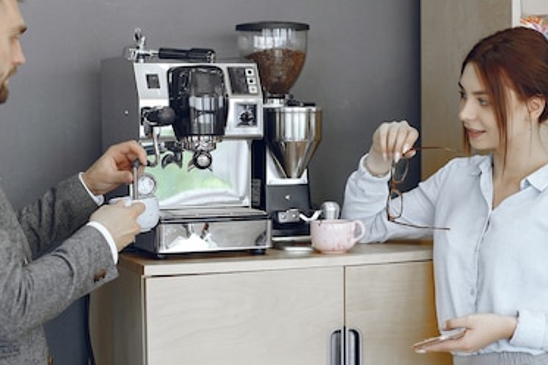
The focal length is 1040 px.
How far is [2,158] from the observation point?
249 centimetres

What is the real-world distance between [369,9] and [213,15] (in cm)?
45

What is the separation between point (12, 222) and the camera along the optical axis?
5.86ft

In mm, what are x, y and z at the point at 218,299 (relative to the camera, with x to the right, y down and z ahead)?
(-112, 234, 2074)

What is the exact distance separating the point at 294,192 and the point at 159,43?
0.52m

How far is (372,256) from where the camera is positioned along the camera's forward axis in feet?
7.25

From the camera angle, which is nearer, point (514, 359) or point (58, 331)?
point (514, 359)

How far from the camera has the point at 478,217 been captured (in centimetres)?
210

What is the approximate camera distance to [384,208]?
7.72ft

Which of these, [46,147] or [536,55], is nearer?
[536,55]

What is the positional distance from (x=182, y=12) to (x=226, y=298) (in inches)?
34.4

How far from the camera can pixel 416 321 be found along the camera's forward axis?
2.26m

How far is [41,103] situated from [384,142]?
85 centimetres

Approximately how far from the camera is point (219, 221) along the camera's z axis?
2.15 metres

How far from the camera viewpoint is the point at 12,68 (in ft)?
5.99

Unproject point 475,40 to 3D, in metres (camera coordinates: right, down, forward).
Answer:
(0.49, -0.35, 2.58)

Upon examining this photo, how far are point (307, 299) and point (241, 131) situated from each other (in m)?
0.38

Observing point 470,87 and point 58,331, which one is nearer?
point 470,87

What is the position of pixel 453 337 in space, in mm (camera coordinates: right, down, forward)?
(334, 289, 1929)

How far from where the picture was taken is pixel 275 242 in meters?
2.43

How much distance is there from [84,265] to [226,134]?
556 millimetres
